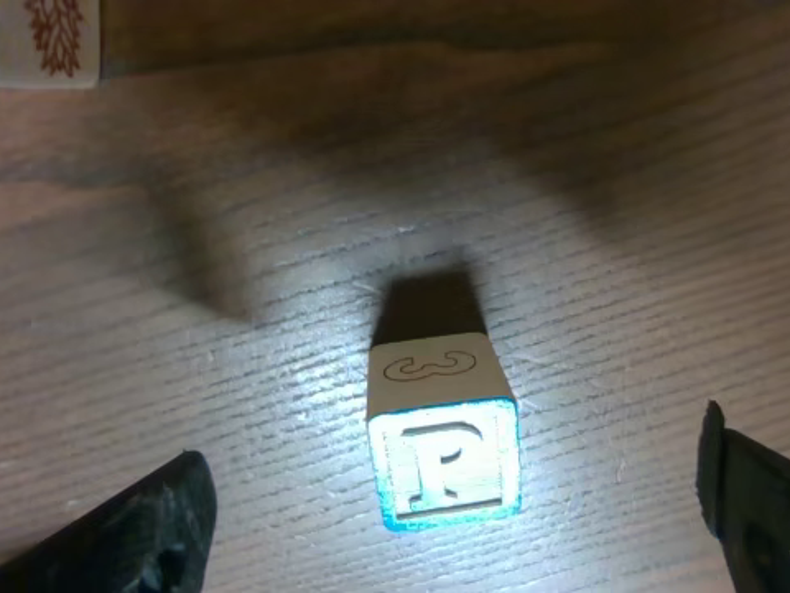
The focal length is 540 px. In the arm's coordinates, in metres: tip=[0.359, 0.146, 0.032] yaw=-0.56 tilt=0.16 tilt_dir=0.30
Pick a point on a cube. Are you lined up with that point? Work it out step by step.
Cube: at (443, 410)
Where the gripper would land: (439, 447)
Offset right in the picture ~ 0.001 m
Offset up in the picture ~ 0.008 m
Picture right, in the arm's axes = (cos(yaw), sin(yaw)) = (cos(-0.56), sin(-0.56)) = (0.847, -0.531)
Picture up, in the arm's axes = (-sin(yaw), cos(yaw)) = (0.531, 0.847)
Move = offset right * picture right + offset up * picture up = 0.001 * (0.847, -0.531) + 0.008 * (0.531, 0.847) = (0.005, 0.006) m
Goal = tip + move = (0.359, 0.146) + (0.005, 0.006) = (0.364, 0.152) m
Length of the move = sqrt(0.005**2 + 0.006**2) = 0.008 m
Lined up (within 0.02 m)? 0.008 < 0.02, so yes
